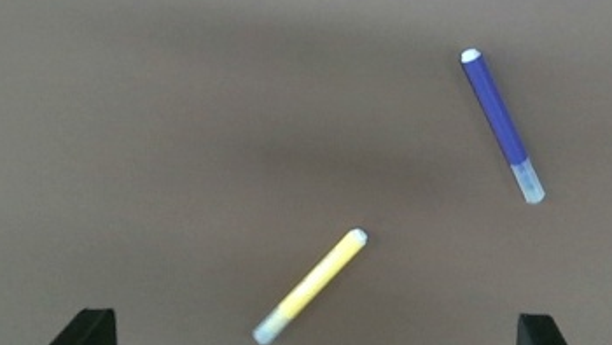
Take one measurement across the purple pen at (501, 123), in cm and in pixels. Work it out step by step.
Actual span ≈ 13.7 cm
Endpoints: (468, 50), (537, 204)
Span in the image = √((537 - 468)² + (204 - 50)²) = 169 px
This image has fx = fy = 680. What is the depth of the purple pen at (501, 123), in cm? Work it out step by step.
Distance from the camera = focal length · actual span / span in the image = 680 · 13.7 / 169 = 55.1 cm
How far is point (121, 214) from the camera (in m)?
0.56
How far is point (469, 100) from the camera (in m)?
0.52
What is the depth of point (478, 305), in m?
0.56
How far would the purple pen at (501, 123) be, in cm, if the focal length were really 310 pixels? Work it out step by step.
Distance from the camera = focal length · actual span / span in the image = 310 · 13.7 / 169 = 25.1 cm
